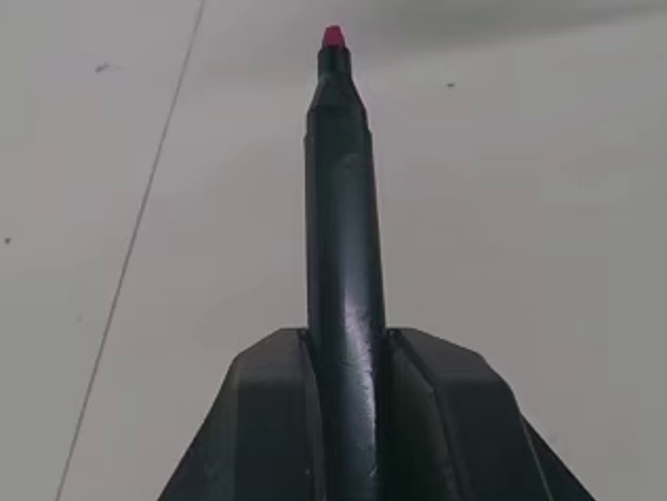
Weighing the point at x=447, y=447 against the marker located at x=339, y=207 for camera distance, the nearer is the point at x=447, y=447.
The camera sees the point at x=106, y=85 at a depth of 38 centimetres.
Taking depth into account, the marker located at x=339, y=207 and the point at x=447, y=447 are 4 centimetres apart.
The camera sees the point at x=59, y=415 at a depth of 27 centimetres.
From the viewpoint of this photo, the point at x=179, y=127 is 34 centimetres away.
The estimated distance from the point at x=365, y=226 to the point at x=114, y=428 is 17 centimetres.
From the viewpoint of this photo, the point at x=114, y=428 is 25 centimetres away.
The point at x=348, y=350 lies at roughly 9 centimetres from the camera.
